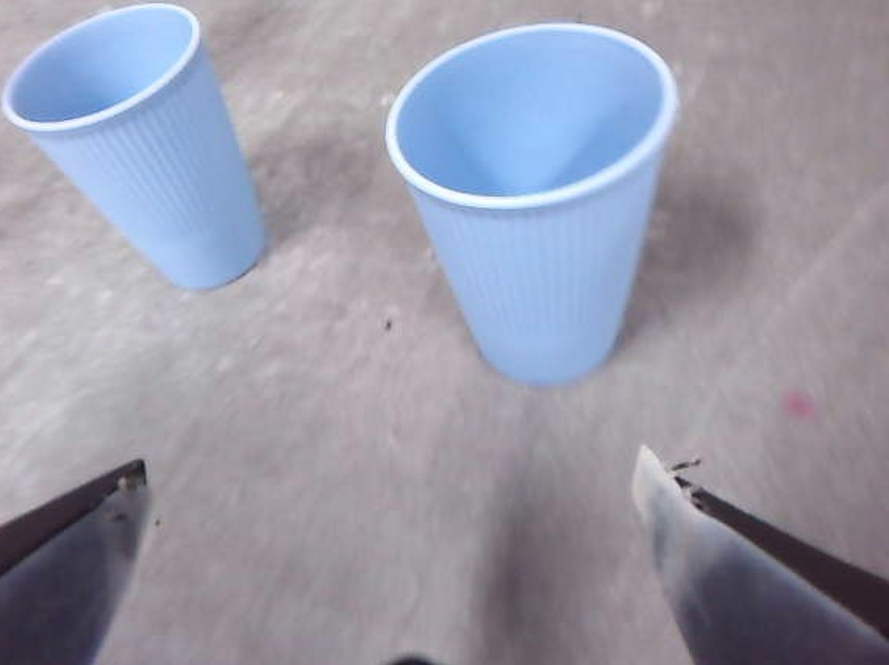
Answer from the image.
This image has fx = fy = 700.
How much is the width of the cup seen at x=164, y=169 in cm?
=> 7.3
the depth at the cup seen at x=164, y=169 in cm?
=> 28.1
